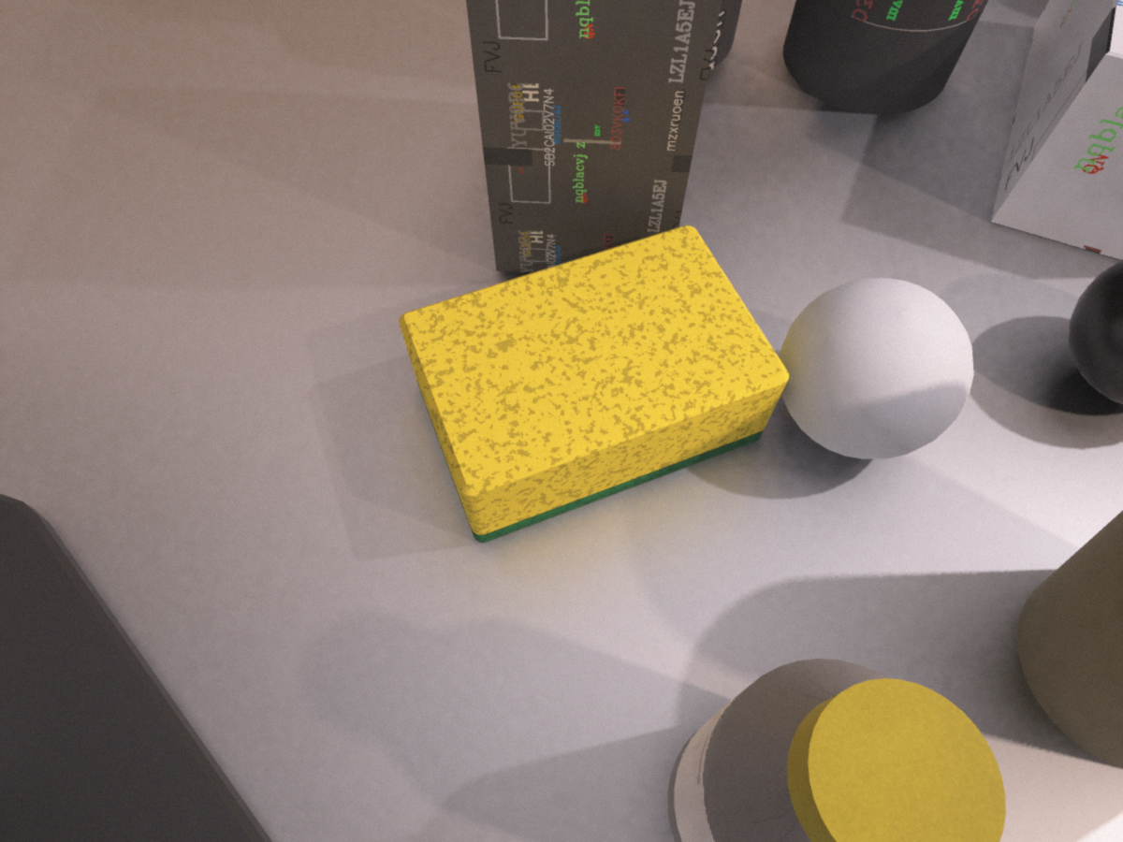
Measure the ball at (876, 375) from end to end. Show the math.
True size ≈ 5.4 cm
Edges: (872, 278), (881, 458)
Size in the image = √((881 − 872)² + (458 − 278)²) = 180 px
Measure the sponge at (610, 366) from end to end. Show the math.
True size ≈ 10.3 cm
Edges: (435, 431), (751, 315)
Size in the image = √((751 − 435)² + (431 − 315)²) = 337 px
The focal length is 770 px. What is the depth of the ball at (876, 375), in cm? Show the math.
Distance = focal length × true size ÷ size in the image = 770 × 5.4 ÷ 180 = 23.1 cm
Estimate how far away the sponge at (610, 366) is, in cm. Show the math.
Distance = focal length × true size ÷ size in the image = 770 × 10.3 ÷ 337 = 23.5 cm
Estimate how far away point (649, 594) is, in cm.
23.8
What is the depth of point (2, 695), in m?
0.214
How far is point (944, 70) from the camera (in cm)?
33.1
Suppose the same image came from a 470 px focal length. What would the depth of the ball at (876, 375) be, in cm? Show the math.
Distance = focal length × true size ÷ size in the image = 470 × 5.4 ÷ 180 = 14.1 cm
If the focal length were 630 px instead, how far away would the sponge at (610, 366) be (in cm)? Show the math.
Distance = focal length × true size ÷ size in the image = 630 × 10.3 ÷ 337 = 19.3 cm
